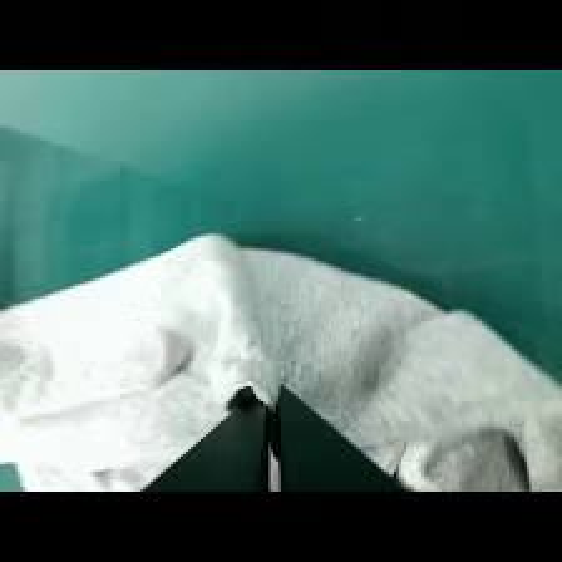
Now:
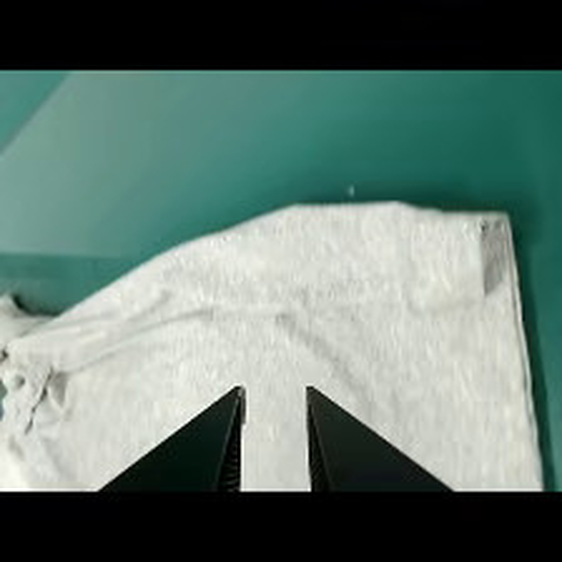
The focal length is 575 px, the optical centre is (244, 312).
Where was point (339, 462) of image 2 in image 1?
on the gripper
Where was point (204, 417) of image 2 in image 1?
on the gripper
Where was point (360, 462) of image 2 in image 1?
on the gripper
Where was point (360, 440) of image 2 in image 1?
on the gripper
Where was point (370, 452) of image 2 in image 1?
on the gripper
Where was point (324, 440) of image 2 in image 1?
on the gripper
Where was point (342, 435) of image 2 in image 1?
on the gripper
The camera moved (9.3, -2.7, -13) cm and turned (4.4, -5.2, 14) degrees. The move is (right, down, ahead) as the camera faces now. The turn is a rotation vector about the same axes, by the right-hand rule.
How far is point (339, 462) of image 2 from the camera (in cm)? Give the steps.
In image 1: it moves with the camera, so can't triangulate
Estimated depth ≈ 11.9 cm
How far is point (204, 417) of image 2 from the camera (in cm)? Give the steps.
In image 1: it moves with the camera, so can't triangulate
Estimated depth ≈ 14.1 cm
